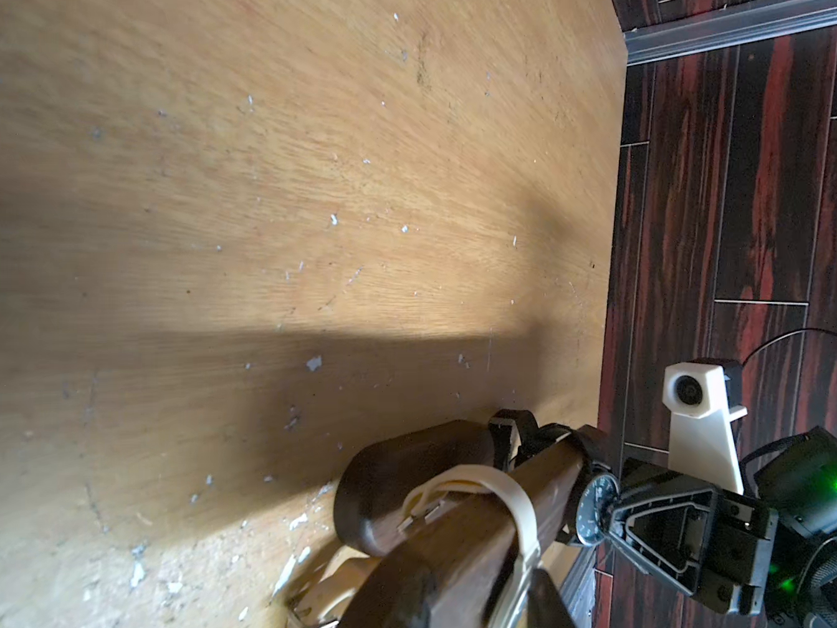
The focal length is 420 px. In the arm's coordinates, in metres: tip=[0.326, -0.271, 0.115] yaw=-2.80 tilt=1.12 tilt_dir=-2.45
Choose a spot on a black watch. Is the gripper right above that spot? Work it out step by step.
Black watch: at (593, 511)
Going straight down, the gripper lands at: (204, 491)
Gap right in the picture ~ 0.156 m
Gap up in the picture ~ -0.057 m
Picture right, in the arm's axes = (cos(yaw), sin(yaw)) = (cos(-2.80), sin(-2.80)) = (-0.942, -0.335)
Picture up, in the arm's axes = (-sin(yaw), cos(yaw)) = (0.335, -0.942)
Move = gap right * picture right + gap up * picture up = 0.156 * (-0.942, -0.335) + (-0.057) * (0.335, -0.942) = (-0.166, 0.001) m
Target = tip + move = (0.326, -0.271) + (-0.166, 0.001) = (0.160, -0.270) m
Distance to move = sqrt((-0.166)**2 + 0.001**2) = 0.166 m
Lined up (within 0.02 m)? 0.166 >= 0.02, so no
